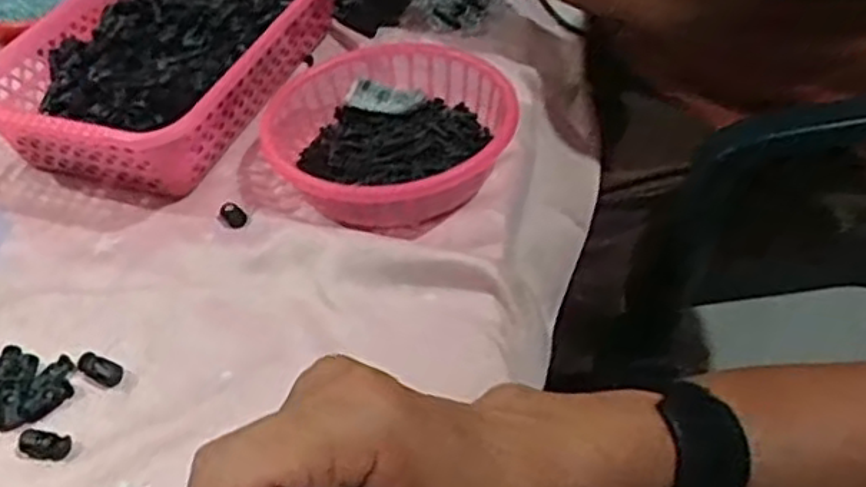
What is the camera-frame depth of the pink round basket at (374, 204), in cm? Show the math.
Edges: (259, 131), (516, 131)
Actual size parallel to the image plane ≈ 18.2 cm
Apparent size = 516 − 259 = 257 px
Focal length ≈ 840 px
Distance from the camera = focal length × actual size ÷ apparent size = 840 × 18.2 ÷ 257 = 59.5 cm
